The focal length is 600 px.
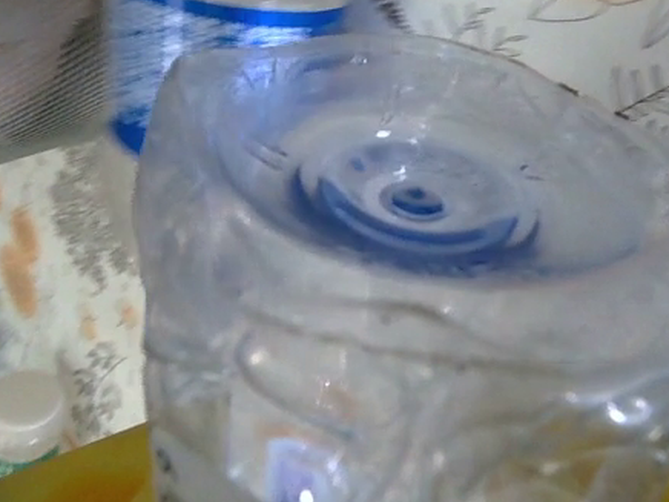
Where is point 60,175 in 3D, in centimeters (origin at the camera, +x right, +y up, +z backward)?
(-13.2, 3.6, -28.9)

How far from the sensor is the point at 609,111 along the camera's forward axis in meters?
0.121

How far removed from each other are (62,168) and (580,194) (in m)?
0.248

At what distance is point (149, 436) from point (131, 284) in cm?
20.9

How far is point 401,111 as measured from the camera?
0.126m

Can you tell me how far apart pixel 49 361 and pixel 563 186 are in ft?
1.122

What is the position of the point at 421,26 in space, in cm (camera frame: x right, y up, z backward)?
(2.2, 5.6, -14.6)

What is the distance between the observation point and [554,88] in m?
0.122

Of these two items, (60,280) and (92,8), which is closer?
(92,8)

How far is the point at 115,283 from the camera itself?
0.939 ft

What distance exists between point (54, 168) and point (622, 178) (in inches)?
10.34

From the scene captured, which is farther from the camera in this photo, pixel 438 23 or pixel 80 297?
pixel 80 297

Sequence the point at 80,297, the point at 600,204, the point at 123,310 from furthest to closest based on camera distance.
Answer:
the point at 80,297 → the point at 123,310 → the point at 600,204

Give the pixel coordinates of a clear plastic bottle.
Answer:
(433, 297)

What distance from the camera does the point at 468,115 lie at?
4.81 inches

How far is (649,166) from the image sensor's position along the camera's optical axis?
0.112 metres

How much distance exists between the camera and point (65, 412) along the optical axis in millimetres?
338

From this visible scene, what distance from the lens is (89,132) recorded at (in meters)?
0.243
